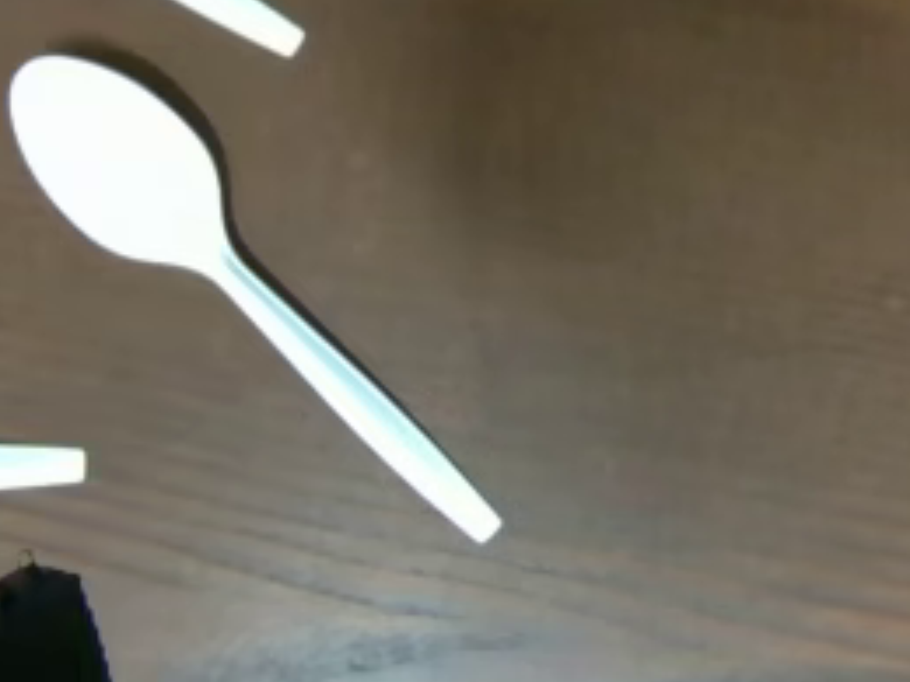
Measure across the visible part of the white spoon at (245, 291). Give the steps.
Real size ≈ 17.3 cm
Edge pixels: (22, 68), (488, 533)
Size in the image = √((488 − 22)² + (533 − 68)²) = 658 px
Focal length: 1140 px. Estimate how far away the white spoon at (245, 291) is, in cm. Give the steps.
Distance from the camera = focal length × real size / size in the image = 1140 × 17.3 / 658 = 30.0 cm
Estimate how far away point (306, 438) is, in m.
0.298
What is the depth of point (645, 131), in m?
0.314
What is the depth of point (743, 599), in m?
0.303
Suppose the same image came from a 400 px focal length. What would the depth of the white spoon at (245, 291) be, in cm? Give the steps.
Distance from the camera = focal length × real size / size in the image = 400 × 17.3 / 658 = 10.5 cm
